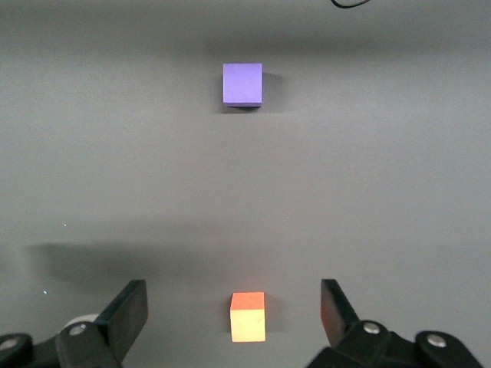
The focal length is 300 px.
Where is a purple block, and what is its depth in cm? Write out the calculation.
Position in the image: (242, 78)
Opposite edges: (242, 64), (242, 106)
Size in the image = 106 − 64 = 42 px
Real size ≈ 6.5 cm
Distance = focal length × real size / size in the image = 300 × 6.5 / 42 = 46.4 cm
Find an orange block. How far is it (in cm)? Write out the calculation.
Position in the image: (248, 325)
Opposite edges: (230, 317), (264, 317)
Size in the image = 264 − 230 = 34 px
Real size ≈ 5.9 cm
Distance = focal length × real size / size in the image = 300 × 5.9 / 34 = 52.1 cm
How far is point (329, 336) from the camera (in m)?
0.133
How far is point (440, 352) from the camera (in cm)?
9.0
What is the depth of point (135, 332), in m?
0.136
